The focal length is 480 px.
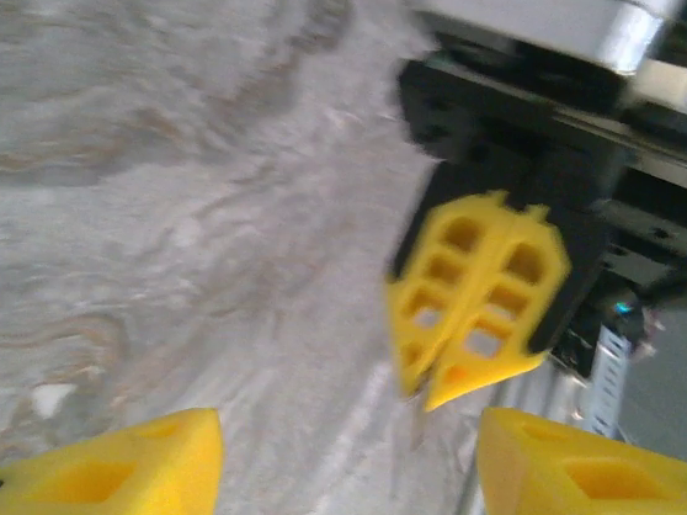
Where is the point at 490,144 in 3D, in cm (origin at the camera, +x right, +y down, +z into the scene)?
(4.3, -3.3, 14.1)

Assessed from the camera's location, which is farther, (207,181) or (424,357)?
(207,181)

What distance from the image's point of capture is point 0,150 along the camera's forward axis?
0.307 metres

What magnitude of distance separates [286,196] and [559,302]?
28.6cm

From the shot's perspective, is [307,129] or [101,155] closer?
[101,155]

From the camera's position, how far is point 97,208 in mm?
324

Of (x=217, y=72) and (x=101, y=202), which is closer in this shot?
(x=101, y=202)

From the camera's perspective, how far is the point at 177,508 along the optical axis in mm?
72

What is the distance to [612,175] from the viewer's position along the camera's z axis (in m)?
0.127

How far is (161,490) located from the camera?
0.218 ft

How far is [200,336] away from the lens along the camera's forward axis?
0.330 meters

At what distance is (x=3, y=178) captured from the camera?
0.304 metres

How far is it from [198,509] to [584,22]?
0.103 metres

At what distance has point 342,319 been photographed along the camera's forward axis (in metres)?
0.380

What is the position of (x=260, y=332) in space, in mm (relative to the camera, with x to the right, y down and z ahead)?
(-60, 54, 349)

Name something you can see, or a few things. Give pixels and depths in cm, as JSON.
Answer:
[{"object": "grey marbled desk", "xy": [127, 142], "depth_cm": 34.5}]

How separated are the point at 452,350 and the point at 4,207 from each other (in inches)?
11.78

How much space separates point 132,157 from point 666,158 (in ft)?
1.063
